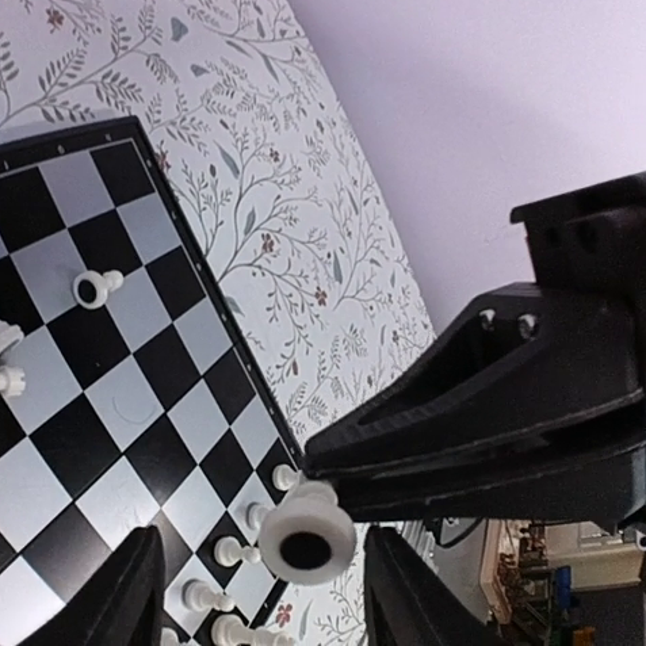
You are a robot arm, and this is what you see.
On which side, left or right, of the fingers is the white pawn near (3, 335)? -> From what I can see, left.
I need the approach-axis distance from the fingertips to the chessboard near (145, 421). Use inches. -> Approx. 4 in.
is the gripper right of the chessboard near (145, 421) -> yes
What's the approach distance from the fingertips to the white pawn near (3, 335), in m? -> Estimated 0.06 m.
